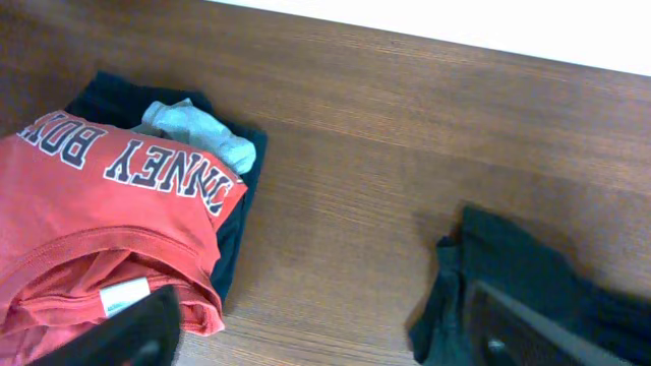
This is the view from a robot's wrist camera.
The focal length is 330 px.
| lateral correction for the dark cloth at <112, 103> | Left by 10 inches |
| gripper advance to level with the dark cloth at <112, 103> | 13 inches |
